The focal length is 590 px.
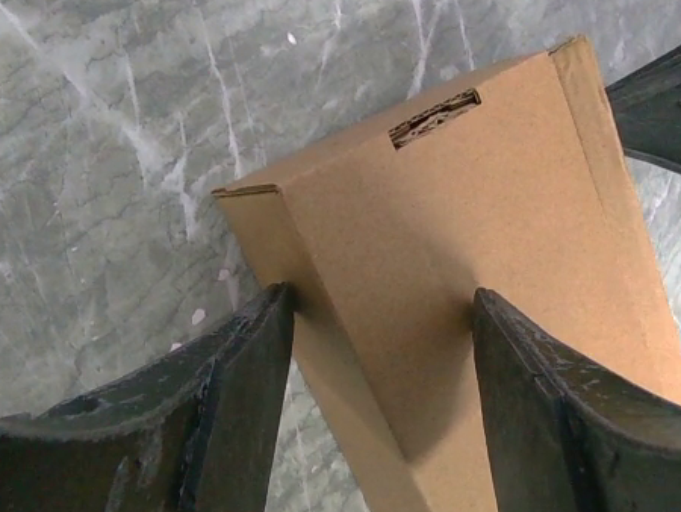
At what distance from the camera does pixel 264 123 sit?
0.176m

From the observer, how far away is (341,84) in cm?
18.9

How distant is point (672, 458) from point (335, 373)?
109 millimetres

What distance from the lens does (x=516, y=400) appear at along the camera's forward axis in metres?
0.106

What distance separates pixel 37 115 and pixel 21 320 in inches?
1.95

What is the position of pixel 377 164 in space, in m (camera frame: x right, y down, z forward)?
(0.009, -0.021, 0.135)

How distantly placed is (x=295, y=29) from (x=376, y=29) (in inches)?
1.18

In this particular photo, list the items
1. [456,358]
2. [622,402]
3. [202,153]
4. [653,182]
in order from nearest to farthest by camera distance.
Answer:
[622,402]
[456,358]
[202,153]
[653,182]

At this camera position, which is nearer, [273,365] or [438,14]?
[273,365]

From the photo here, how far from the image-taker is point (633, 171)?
26.6 cm

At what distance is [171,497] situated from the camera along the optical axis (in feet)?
0.268

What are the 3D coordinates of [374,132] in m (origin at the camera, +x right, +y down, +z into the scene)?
(0.008, -0.030, 0.143)

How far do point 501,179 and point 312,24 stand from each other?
0.260 feet

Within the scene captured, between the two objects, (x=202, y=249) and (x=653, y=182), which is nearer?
(x=202, y=249)

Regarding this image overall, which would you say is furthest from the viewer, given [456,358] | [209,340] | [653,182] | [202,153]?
[653,182]

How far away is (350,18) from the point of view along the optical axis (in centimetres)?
19.0

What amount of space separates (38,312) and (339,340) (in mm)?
74

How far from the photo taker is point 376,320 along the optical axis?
136 mm

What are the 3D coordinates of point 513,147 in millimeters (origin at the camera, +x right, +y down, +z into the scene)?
(46, -29, 154)

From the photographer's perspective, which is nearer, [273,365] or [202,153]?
[273,365]

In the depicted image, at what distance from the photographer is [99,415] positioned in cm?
7.8

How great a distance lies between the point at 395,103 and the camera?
0.199 metres
